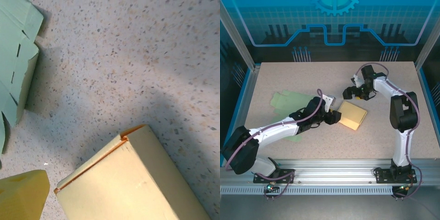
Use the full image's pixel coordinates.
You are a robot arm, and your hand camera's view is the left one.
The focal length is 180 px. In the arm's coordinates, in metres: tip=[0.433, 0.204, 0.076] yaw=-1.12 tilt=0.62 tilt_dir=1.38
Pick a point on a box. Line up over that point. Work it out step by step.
Box: at (134, 183)
Where the gripper would land: (176, 146)
Error right in the picture ≈ -0.018 m
Error up in the picture ≈ -0.018 m
Picture right, in the arm's axes = (cos(yaw), sin(yaw)) = (cos(-1.12), sin(-1.12)) = (0.436, -0.900)
Picture up, in the arm's axes = (-sin(yaw), cos(yaw)) = (0.900, 0.436)
Move = error right × picture right + error up × picture up = -0.018 × (0.436, -0.900) + (-0.018) × (0.900, 0.436) = (-0.024, 0.008) m
Target = tip + move = (0.433, 0.204) + (-0.024, 0.008) = (0.409, 0.212) m
Length of the move = √((-0.024)² + 0.008²) = 0.025 m
Lined up before moving (within 0.02 m)? 0.025 ≥ 0.02, so no
